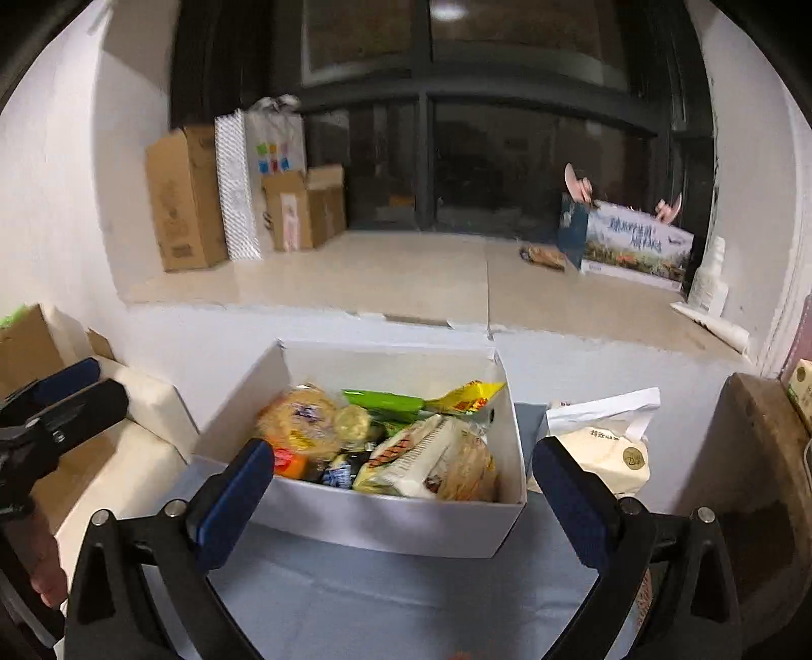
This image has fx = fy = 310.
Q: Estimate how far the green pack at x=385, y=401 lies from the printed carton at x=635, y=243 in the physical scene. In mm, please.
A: 640
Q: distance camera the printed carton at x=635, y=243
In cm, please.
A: 51.3
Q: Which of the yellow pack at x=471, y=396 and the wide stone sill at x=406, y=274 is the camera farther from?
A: wide stone sill
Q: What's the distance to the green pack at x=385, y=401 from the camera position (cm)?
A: 30.4
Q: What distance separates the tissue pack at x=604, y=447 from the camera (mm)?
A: 266
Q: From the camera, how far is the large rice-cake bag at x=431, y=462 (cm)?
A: 26.5
